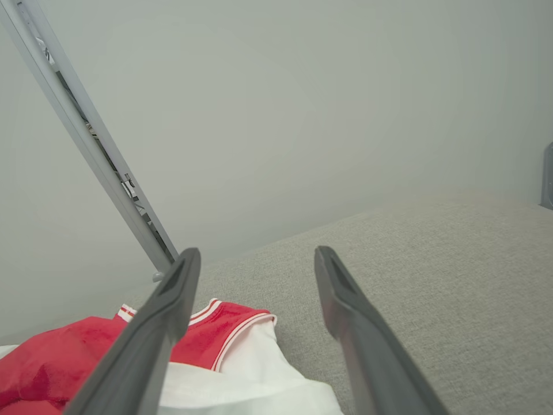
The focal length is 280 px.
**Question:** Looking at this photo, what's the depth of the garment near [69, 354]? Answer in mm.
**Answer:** 223

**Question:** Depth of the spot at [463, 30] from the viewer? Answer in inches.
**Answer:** 22.0

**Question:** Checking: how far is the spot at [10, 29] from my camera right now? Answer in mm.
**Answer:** 456

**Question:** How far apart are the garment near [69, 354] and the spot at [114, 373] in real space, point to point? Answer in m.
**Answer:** 0.234

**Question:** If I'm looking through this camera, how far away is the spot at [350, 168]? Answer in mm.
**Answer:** 656

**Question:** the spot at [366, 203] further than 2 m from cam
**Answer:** no

